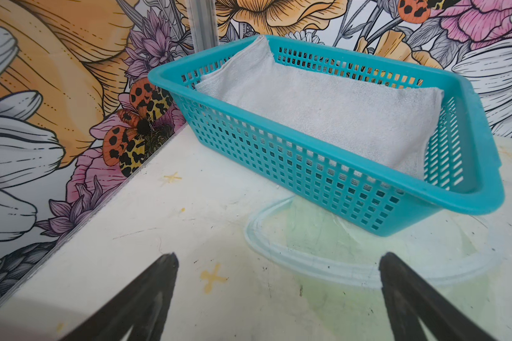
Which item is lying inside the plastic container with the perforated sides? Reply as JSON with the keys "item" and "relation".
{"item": "pale cloth", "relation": "inside the basket"}
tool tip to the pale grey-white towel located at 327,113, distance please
26.0 cm
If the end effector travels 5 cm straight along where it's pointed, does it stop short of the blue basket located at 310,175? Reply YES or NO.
YES
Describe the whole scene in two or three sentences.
A teal plastic basket with a pale grey-white cloth in it sits on a worn, whitish surface, with a curved translucent strip or tube lying in front of it. Behind it is a colourful backdrop printed with large flowers. Two dark gripper fingers show at the bottom edge of the view.
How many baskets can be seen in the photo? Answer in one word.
One
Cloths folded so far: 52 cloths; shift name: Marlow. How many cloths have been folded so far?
So far, 52 cloths have been folded.
